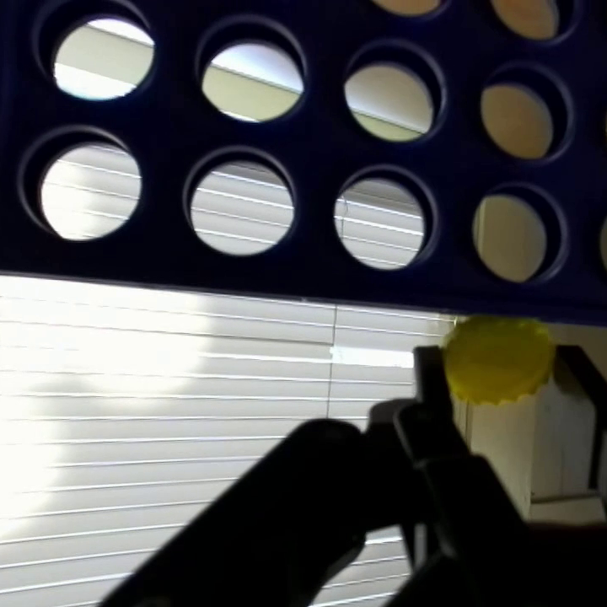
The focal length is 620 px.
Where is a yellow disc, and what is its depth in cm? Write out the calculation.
Location: (497, 360)
Edges: (499, 317), (499, 405)
Span in pixels = 405 − 317 = 88 px
Actual span ≈ 2.3 cm
Distance from the camera = focal length × actual span ÷ span in pixels = 620 × 2.3 ÷ 88 = 16.2 cm
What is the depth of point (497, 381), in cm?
16.2
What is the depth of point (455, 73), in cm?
16.2
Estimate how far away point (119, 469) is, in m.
0.582
